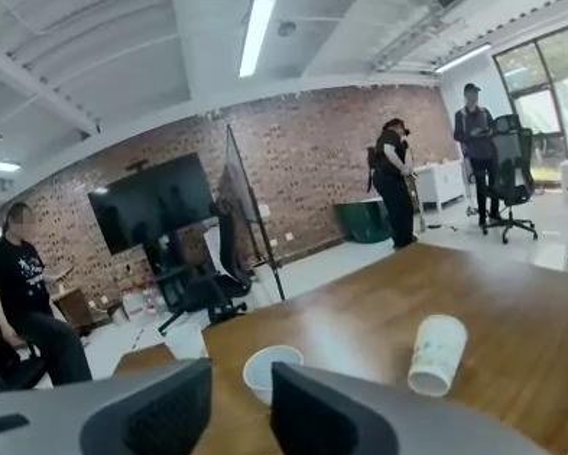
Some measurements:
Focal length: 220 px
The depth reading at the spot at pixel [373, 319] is 0.4 m.
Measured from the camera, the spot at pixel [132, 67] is 1.8 m away.
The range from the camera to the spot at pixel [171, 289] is 2.4 m.
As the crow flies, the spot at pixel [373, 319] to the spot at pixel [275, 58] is 3.5 m.
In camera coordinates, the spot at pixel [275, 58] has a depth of 2.8 m.
